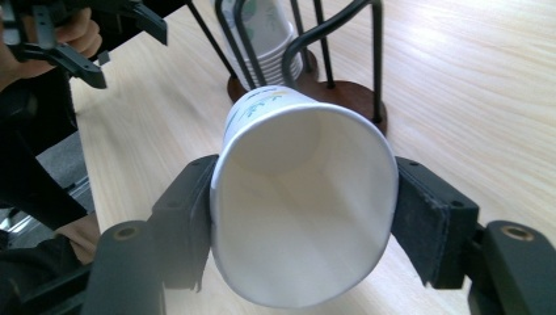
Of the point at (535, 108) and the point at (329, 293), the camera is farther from the point at (535, 108).
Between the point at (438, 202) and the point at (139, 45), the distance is 54.9 cm.
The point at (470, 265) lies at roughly 6.8 cm from the camera.
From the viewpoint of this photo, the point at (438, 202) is 7.1 cm away.
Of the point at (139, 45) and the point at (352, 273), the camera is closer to the point at (352, 273).
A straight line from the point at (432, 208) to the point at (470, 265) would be 1.5 cm long.
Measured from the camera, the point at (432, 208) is 7.3 cm away.
